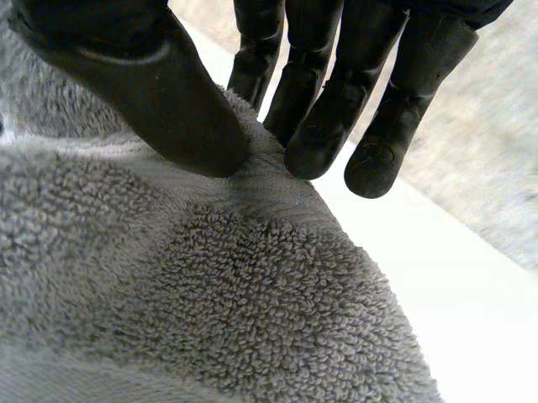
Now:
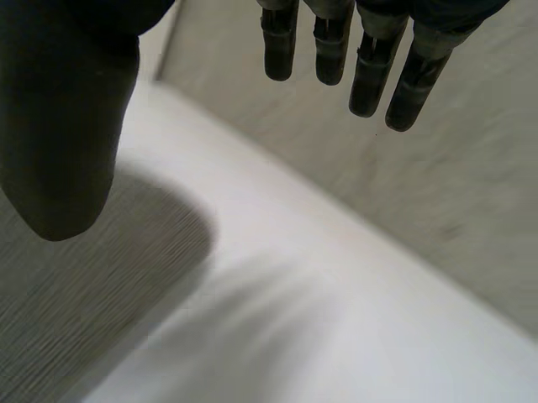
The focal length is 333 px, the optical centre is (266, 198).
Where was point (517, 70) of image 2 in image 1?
out of view
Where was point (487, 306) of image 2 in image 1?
[439, 209]
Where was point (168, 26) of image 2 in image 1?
out of view
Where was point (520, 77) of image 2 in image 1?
out of view
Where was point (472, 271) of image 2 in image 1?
[430, 179]
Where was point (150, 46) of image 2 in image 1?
out of view
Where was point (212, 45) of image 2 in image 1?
out of view
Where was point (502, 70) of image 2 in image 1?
out of view
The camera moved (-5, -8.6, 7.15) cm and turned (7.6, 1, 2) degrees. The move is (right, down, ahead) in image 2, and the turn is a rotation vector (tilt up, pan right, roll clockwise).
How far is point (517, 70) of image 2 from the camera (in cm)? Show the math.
Match in image 1: out of view, so can't triangulate
Depth ≈ 48.1 cm
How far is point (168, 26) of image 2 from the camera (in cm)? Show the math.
Match in image 1: out of view, so can't triangulate
Depth ≈ 79.1 cm
